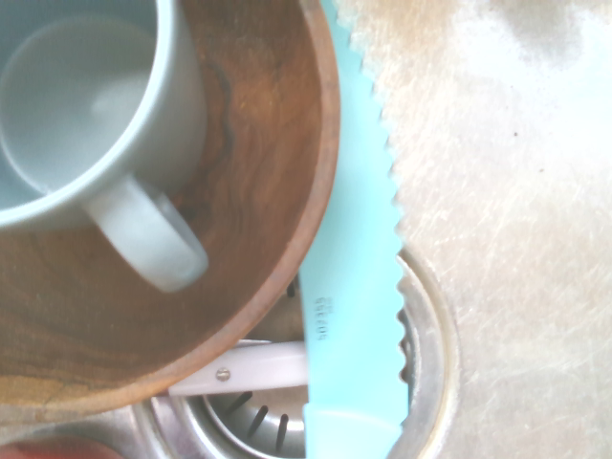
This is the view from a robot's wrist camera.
For this image, determine the depth of point x=528, y=211. Measure in cm. Digits only. 19.5
Give me the depth of point x=499, y=213. Measure in cm. Digits only. 19.6
For this image, determine the depth of point x=535, y=161. Measure in cm. Digits only. 19.5
how far away is point x=535, y=161 from point x=547, y=310
Measure in cm. Digits only. 5.0
Measure point x=528, y=211 to point x=529, y=397, straight line. Measure in cm. Digits only. 6.1
how far is it point x=441, y=261 to point x=499, y=213
Measure in cm. Digits only. 2.5
